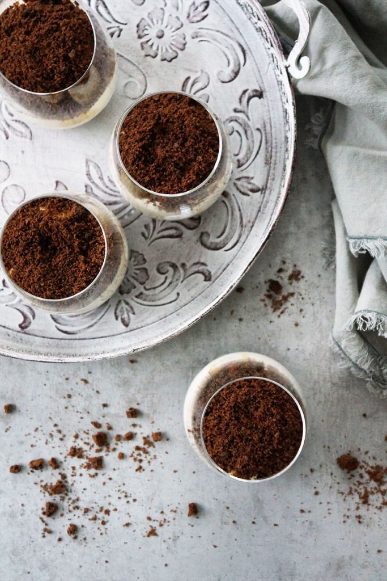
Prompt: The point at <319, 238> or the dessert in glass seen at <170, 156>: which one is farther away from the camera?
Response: The point at <319, 238>

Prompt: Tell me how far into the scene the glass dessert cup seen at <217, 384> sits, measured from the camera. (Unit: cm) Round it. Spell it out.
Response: Sixty-two centimetres

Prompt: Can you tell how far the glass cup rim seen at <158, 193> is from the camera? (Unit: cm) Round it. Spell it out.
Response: Fifty-eight centimetres

